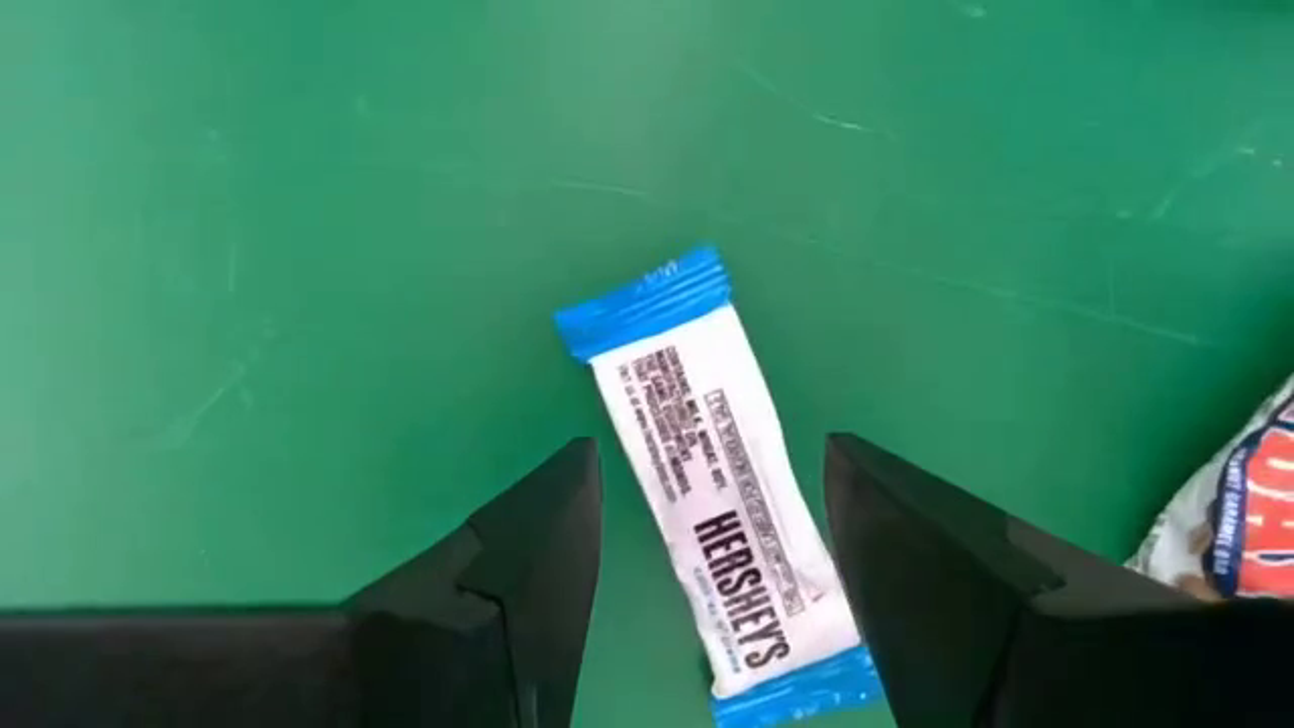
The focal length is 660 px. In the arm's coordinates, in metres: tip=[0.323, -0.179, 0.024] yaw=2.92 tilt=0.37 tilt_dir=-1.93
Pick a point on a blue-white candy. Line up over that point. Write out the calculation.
Blue-white candy: pixel (706, 504)
Going straight down, the gripper lands at: (692, 454)
Offset right in the image ≈ 0.002 m
Offset up in the image ≈ -0.010 m
Image right, in the arm's axes = (cos(yaw), sin(yaw)) = (cos(2.92), sin(2.92)) = (-0.976, 0.220)
Image up, in the arm's axes = (-sin(yaw), cos(yaw)) = (-0.220, -0.976)
Move = offset right × image right + offset up × image up = 0.002 × (-0.976, 0.220) + (-0.010) × (-0.220, -0.976) = (0.000, 0.010) m
Target = tip + move = (0.323, -0.179) + (0.000, 0.010) = (0.323, -0.169) m
Length of the move = √(0.000² + 0.010²) = 0.010 m
Lined up to begin with (within 0.02 m)? 0.010 < 0.02, so yes
